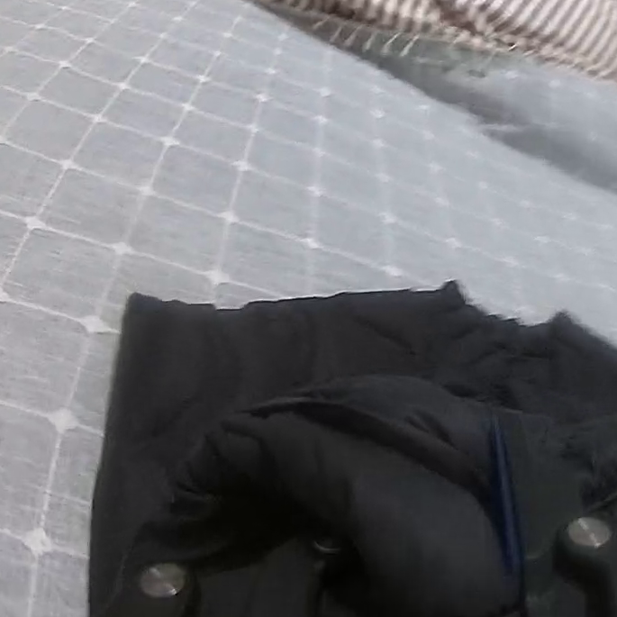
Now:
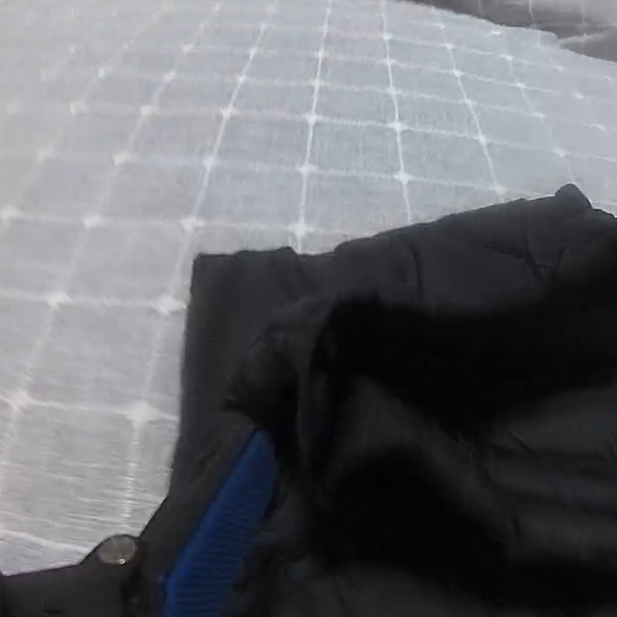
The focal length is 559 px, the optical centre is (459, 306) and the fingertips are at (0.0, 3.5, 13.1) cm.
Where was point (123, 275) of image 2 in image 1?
[57, 285]
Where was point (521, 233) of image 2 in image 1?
[400, 321]
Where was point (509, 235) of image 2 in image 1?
[390, 321]
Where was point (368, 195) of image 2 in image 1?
[279, 255]
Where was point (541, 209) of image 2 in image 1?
[422, 302]
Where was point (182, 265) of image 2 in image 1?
[111, 289]
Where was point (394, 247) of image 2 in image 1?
[295, 315]
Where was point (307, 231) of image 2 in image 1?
[221, 280]
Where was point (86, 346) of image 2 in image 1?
[19, 346]
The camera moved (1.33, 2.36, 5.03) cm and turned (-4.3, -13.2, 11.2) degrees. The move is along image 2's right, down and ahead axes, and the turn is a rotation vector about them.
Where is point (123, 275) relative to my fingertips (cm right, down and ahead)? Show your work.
Match in image 1: (57, 285)
Lens distortion: too large to triangulate
Estimated depth ≈ 27.1 cm
Right of the camera ≈ -18.7 cm
Down from the camera ≈ -1.8 cm
Offset = (right, down, depth) - fingertips = (-18.7, -1.8, 27.1) - (0.0, 3.5, 13.1) = (-18.7, -5.3, 14.0) cm
Would closing now pinch that exact spot? no
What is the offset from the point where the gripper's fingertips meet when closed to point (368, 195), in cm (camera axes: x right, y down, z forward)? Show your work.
Match in image 1: (279, 255)
Lens distortion: too large to triangulate
Estimated depth ≈ 36.8 cm
Right of the camera ≈ -6.1 cm
Down from the camera ≈ -7.6 cm
Offset = (right, down, depth) - fingertips = (-6.1, -7.6, 36.8) - (0.0, 3.5, 13.1) = (-6.1, -11.1, 23.7) cm
Would closing now pinch that exact spot? no
